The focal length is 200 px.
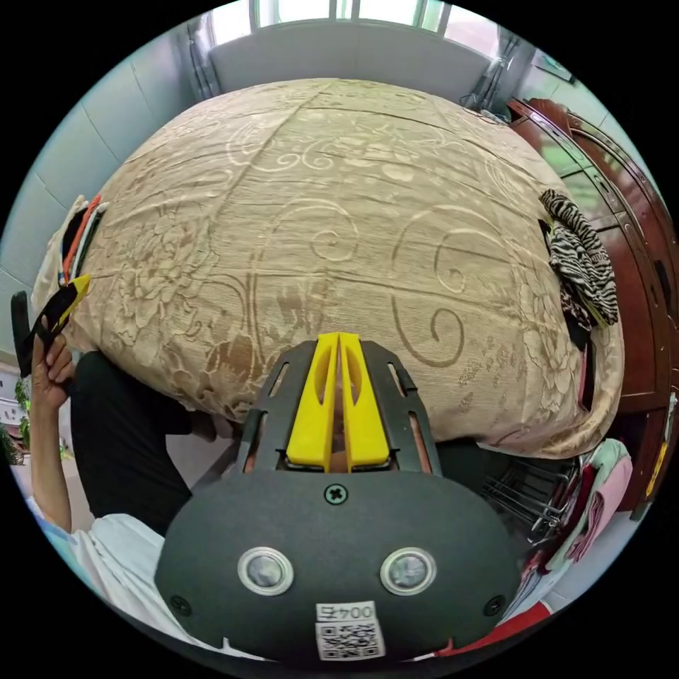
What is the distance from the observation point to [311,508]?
0.140 feet

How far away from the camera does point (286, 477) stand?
0.049 m

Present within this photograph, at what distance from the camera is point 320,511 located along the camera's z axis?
0.139 ft
